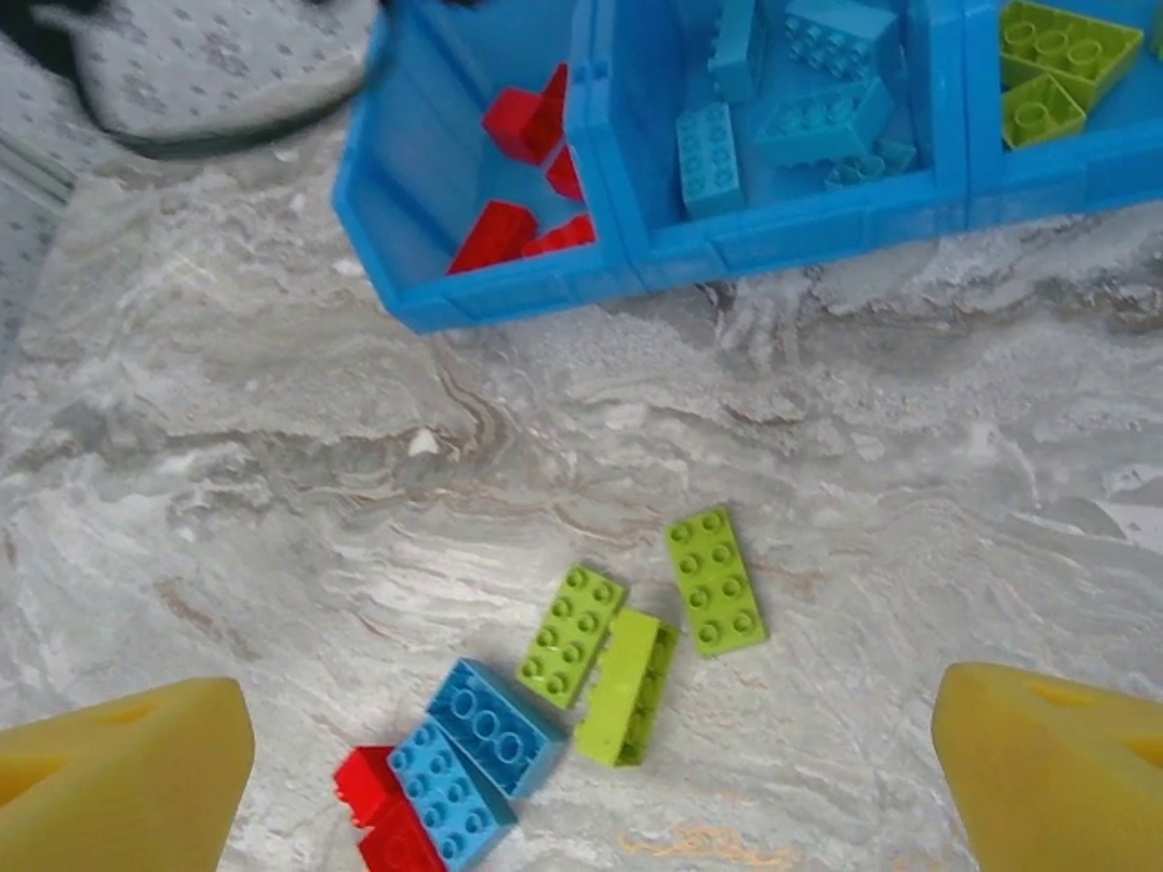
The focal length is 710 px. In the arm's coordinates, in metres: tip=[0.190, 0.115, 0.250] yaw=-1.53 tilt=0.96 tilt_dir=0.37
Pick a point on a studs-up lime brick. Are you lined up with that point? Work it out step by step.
Studs-up lime brick: pixel (724, 616)
Where the gripper would land if it went straight down: (838, 747)
Offset right in the image: about -0.039 m
Offset up in the image: about 0.056 m
Image right, in the arm's axes = (cos(yaw), sin(yaw)) = (cos(-1.53), sin(-1.53)) = (0.041, -0.999)
Image up, in the arm's axes = (-sin(yaw), cos(yaw)) = (0.999, 0.041)
Move = offset right * image right + offset up * image up = -0.039 * (0.041, -0.999) + 0.056 * (0.999, 0.041) = (0.054, 0.041) m
New position = tip + move = (0.190, 0.115) + (0.054, 0.041) = (0.244, 0.156) m
Length of the move = sqrt(0.054^2 + 0.041^2) = 0.068 m
Lined up (within 0.02 m)? 0.068 >= 0.02, so no
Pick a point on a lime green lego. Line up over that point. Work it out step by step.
Lime green lego: pixel (555, 667)
Where the gripper would land if it went straight down: (838, 747)
Offset right in the image: about -0.124 m
Offset up in the image: about 0.039 m
Image right, in the arm's axes = (cos(yaw), sin(yaw)) = (cos(-1.53), sin(-1.53)) = (0.041, -0.999)
Image up, in the arm's axes = (-sin(yaw), cos(yaw)) = (0.999, 0.041)
Move = offset right * image right + offset up * image up = -0.124 * (0.041, -0.999) + 0.039 * (0.999, 0.041) = (0.034, 0.125) m
New position = tip + move = (0.190, 0.115) + (0.034, 0.125) = (0.224, 0.240) m
Length of the move = sqrt(0.034^2 + 0.125^2) = 0.130 m
Already lined up (within 0.02 m)? 0.130 >= 0.02, so no
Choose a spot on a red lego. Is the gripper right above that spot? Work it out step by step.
Red lego: pixel (506, 227)
Where the gripper would land if it went straight down: (838, 747)
Offset right in the image: about -0.146 m
Offset up in the image: about 0.299 m
Image right, in the arm's axes = (cos(yaw), sin(yaw)) = (cos(-1.53), sin(-1.53)) = (0.041, -0.999)
Image up, in the arm's axes = (-sin(yaw), cos(yaw)) = (0.999, 0.041)
Move = offset right * image right + offset up * image up = -0.146 * (0.041, -0.999) + 0.299 * (0.999, 0.041) = (0.293, 0.158) m
New position = tip + move = (0.190, 0.115) + (0.293, 0.158) = (0.483, 0.273) m
Length of the move = sqrt(0.293^2 + 0.158^2) = 0.333 m
Lined up (within 0.02 m)? 0.333 >= 0.02, so no
